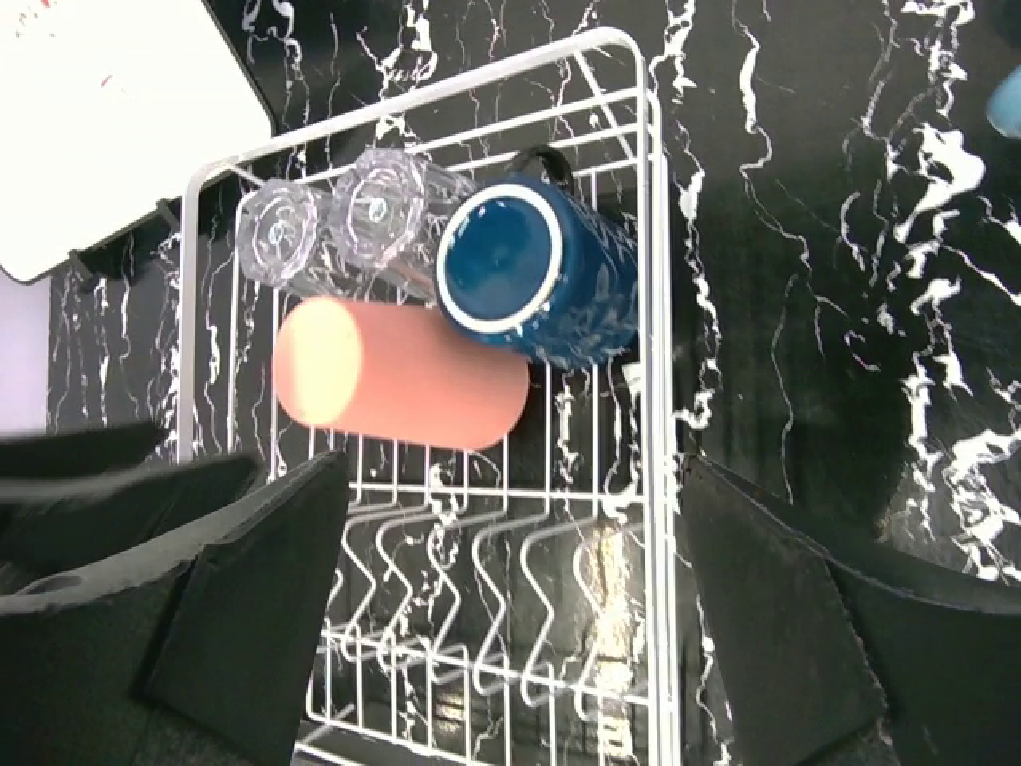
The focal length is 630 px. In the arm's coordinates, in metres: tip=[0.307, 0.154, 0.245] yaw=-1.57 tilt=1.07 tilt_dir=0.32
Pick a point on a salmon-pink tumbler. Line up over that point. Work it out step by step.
Salmon-pink tumbler: at (380, 371)
Spot straight below the gripper: (718, 463)
Offset right in the picture: about -0.116 m
Offset up in the picture: about 0.043 m
Picture right, in the arm's axes = (cos(yaw), sin(yaw)) = (cos(-1.57), sin(-1.57)) = (0.001, -1.000)
Picture up, in the arm's axes = (-sin(yaw), cos(yaw)) = (1.000, 0.001)
Move = offset right * picture right + offset up * picture up = -0.116 * (0.001, -1.000) + 0.043 * (1.000, 0.001) = (0.043, 0.116) m
Goal = tip + move = (0.307, 0.154) + (0.043, 0.116) = (0.350, 0.270) m
Distance to move = sqrt(0.043^2 + 0.116^2) = 0.124 m
Already lined up (within 0.02 m)? 0.124 >= 0.02, so no
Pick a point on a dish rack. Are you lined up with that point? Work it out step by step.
Dish rack: at (501, 623)
Spot straight below the gripper: (718, 463)
Offset right in the picture: about -0.143 m
Offset up in the picture: about -0.103 m
Picture right, in the arm's axes = (cos(yaw), sin(yaw)) = (cos(-1.57), sin(-1.57)) = (0.001, -1.000)
Picture up, in the arm's axes = (-sin(yaw), cos(yaw)) = (1.000, 0.001)
Move = offset right * picture right + offset up * picture up = -0.143 * (0.001, -1.000) + (-0.103) * (1.000, 0.001) = (-0.103, 0.143) m
Goal = tip + move = (0.307, 0.154) + (-0.103, 0.143) = (0.204, 0.297) m
Distance to move = sqrt((-0.103)^2 + 0.143^2) = 0.176 m
Lined up (within 0.02 m)? 0.176 >= 0.02, so no
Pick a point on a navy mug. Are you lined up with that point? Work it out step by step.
Navy mug: at (536, 275)
Spot straight below the gripper: (718, 463)
Offset right in the picture: about -0.052 m
Offset up in the picture: about 0.085 m
Picture right, in the arm's axes = (cos(yaw), sin(yaw)) = (cos(-1.57), sin(-1.57)) = (0.001, -1.000)
Picture up, in the arm's axes = (-sin(yaw), cos(yaw)) = (1.000, 0.001)
Move = offset right * picture right + offset up * picture up = -0.052 * (0.001, -1.000) + 0.085 * (1.000, 0.001) = (0.085, 0.052) m
Goal = tip + move = (0.307, 0.154) + (0.085, 0.052) = (0.392, 0.206) m
Distance to move = sqrt(0.085^2 + 0.052^2) = 0.100 m
Lined up (within 0.02 m)? 0.100 >= 0.02, so no
